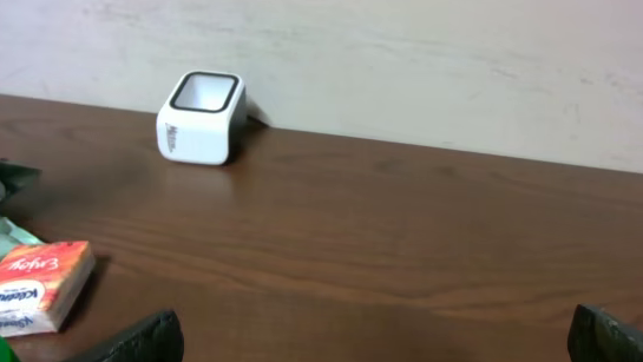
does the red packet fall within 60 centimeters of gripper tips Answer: yep
